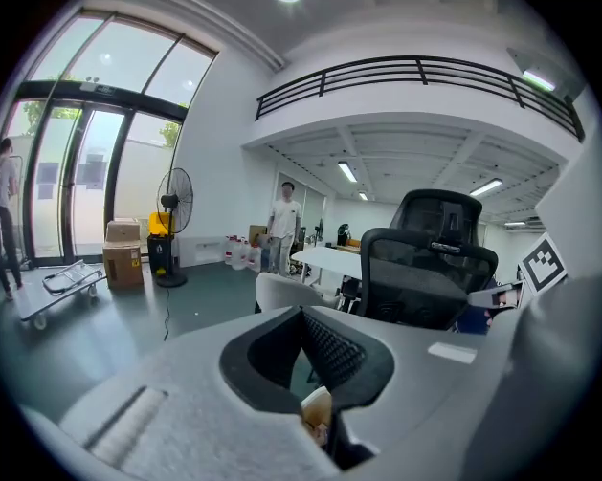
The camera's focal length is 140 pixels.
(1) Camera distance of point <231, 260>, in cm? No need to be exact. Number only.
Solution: 243
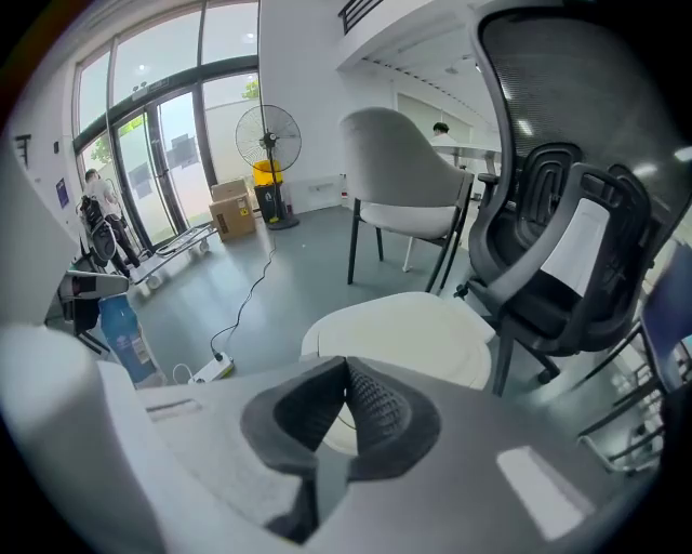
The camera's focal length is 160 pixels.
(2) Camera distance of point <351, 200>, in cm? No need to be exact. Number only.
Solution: 231
